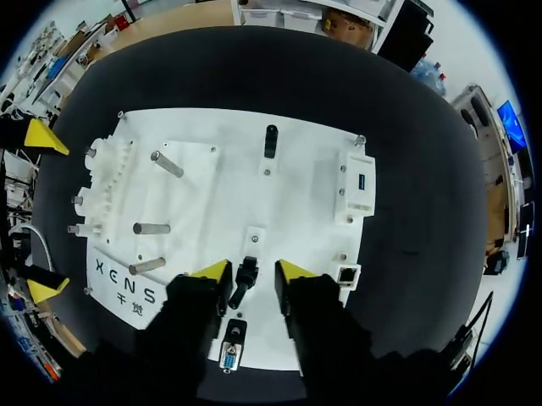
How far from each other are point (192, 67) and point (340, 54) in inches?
8.68

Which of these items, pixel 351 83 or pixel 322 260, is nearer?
pixel 322 260

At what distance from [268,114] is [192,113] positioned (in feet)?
0.260

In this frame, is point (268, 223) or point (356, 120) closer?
point (268, 223)

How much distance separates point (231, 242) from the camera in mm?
142

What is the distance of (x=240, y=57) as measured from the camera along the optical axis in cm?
18.5

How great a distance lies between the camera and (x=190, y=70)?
183mm

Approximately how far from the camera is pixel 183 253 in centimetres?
13.5

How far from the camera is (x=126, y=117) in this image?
16.5cm

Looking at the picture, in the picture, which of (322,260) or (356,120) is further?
(356,120)

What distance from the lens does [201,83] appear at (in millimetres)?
177

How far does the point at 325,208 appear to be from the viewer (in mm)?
145

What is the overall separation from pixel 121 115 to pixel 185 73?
0.101 metres

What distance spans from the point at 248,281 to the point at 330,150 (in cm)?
13.1

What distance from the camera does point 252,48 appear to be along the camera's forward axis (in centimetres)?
18.9

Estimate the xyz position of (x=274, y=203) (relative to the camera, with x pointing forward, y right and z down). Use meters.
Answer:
(0.147, 0.011, 0.004)

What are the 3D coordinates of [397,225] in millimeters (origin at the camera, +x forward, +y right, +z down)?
(148, 144, 29)

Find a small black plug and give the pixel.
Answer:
(246, 277)

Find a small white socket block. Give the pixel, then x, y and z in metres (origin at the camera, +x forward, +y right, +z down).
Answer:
[346,274], at (0.119, 0.066, 0.059)
